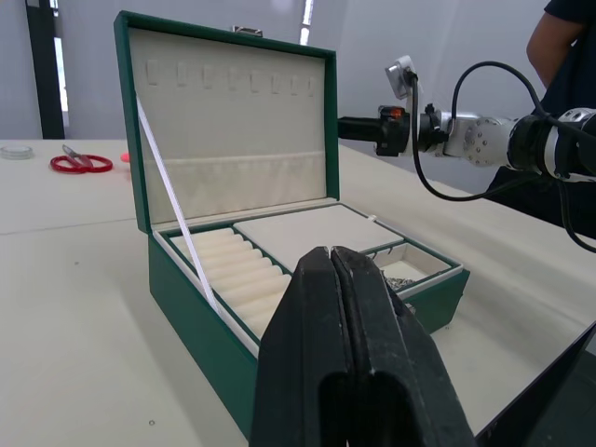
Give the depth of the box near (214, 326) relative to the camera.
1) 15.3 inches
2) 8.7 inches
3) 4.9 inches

2

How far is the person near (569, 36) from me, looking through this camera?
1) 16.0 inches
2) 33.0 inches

2

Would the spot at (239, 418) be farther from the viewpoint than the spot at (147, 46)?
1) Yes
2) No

2

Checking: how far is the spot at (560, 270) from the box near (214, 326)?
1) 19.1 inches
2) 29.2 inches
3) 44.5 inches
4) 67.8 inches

1

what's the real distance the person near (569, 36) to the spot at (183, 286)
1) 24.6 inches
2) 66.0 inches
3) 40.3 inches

3

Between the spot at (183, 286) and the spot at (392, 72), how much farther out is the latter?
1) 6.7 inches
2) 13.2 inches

1

